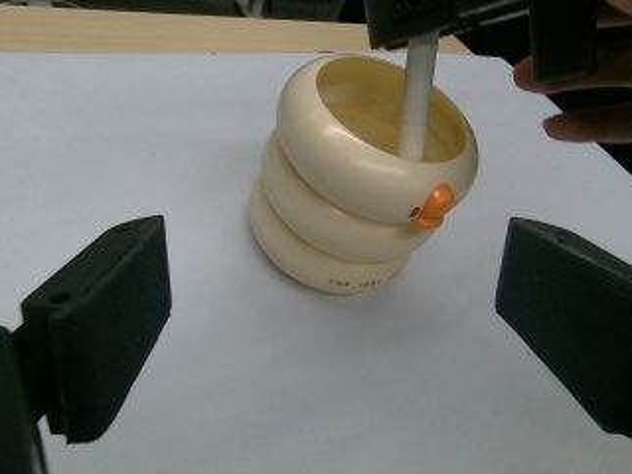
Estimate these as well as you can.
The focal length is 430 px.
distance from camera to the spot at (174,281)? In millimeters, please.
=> About 221 millimeters
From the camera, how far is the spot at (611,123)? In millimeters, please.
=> About 179 millimeters
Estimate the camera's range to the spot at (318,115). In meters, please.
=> About 0.183 meters
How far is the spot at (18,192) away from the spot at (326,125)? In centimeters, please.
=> About 16.9 centimeters
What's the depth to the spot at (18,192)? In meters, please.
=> About 0.222 meters
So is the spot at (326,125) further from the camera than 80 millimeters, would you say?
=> Yes
